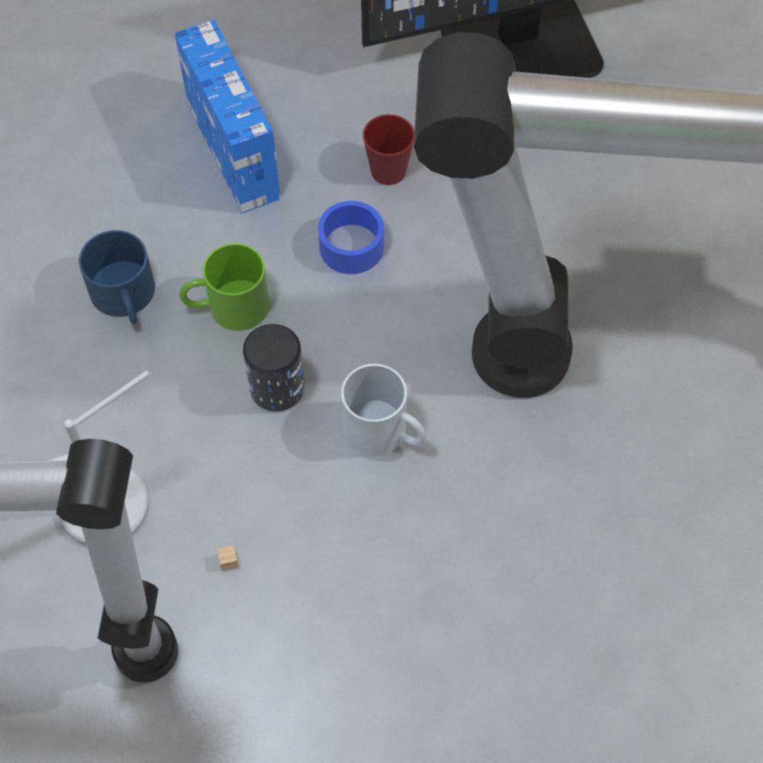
how far is the box at (x=229, y=116) from the mug at (x=233, y=277) in real life
A rough figure will do. Reply in plain English.
Answer:
Around 0.2 meters.
In the actual world, the can at (x=274, y=367) is how far from the cup at (x=388, y=147)? A rough figure will do. Reply in plain English.
Answer:
It comes to 0.4 meters.
How far off is pixel (x=443, y=4) from pixel (x=654, y=557)? A rough figure will do. Reply in plain English.
Answer:
Close to 0.8 meters.
Which one is more distant from the lens: pixel (x=178, y=722) or the mug at (x=233, y=277)? Reply in plain English.
Answer:
The mug at (x=233, y=277) is further.
